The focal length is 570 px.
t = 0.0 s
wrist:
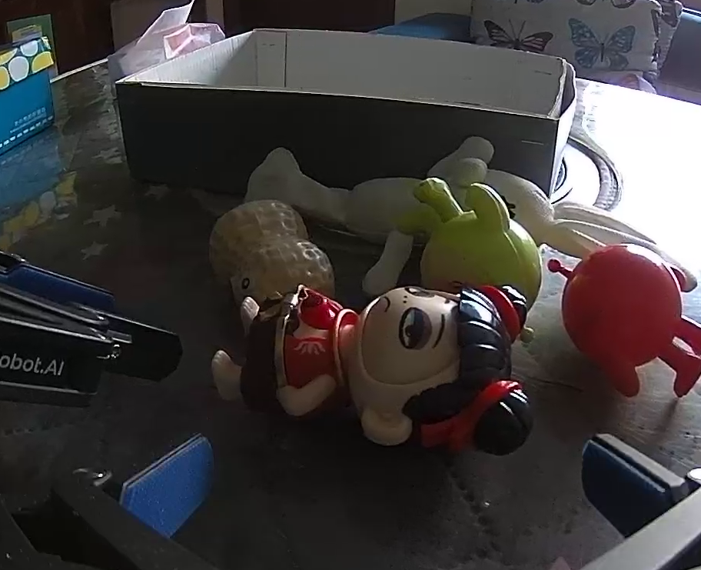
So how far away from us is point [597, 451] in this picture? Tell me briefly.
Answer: Around 11.0 cm.
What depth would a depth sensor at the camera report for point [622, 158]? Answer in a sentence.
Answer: I'd estimate 41.4 cm.
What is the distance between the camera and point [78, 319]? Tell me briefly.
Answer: Looks like 15.3 cm.
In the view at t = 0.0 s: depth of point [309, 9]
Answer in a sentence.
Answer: It's 237.7 cm away.
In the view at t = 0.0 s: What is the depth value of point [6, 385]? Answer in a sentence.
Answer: I'd say 11.4 cm.
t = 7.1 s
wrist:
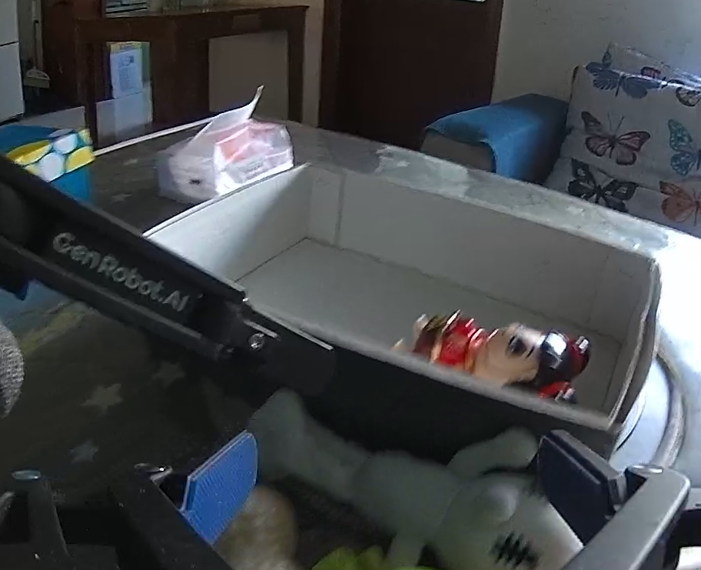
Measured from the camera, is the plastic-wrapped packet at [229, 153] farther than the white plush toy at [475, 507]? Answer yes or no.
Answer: yes
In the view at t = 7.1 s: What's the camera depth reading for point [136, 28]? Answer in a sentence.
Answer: I'd estimate 203.9 cm.
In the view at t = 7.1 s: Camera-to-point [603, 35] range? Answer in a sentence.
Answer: It's 173.2 cm away.
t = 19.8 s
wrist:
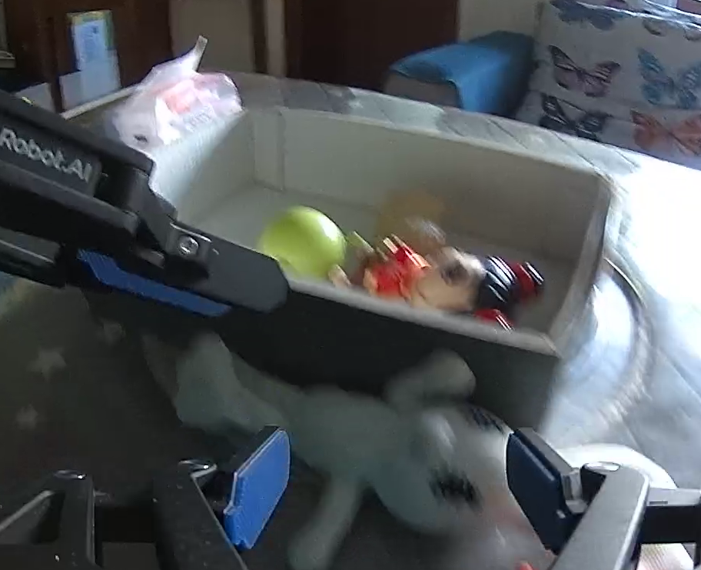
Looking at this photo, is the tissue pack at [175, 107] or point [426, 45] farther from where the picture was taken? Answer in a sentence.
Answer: It would be point [426, 45].
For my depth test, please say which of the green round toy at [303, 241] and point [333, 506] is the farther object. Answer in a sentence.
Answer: The farther one is the green round toy at [303, 241].
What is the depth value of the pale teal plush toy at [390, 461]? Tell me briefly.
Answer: Approximately 21.0 cm.
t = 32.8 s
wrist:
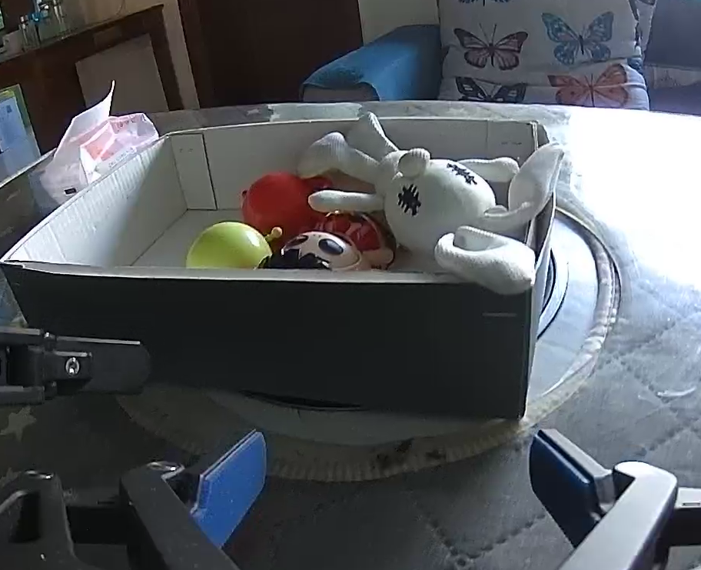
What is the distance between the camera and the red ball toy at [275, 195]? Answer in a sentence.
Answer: I'd estimate 34.9 cm.
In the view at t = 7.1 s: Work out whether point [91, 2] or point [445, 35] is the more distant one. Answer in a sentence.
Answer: I think point [91, 2].
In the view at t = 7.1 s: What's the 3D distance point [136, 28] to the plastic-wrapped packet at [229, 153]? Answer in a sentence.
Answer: My estimate is 191.6 cm.
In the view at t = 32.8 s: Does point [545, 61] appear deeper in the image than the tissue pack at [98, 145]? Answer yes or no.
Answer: yes
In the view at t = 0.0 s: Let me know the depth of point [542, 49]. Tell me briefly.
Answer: Somewhere near 154.7 cm.
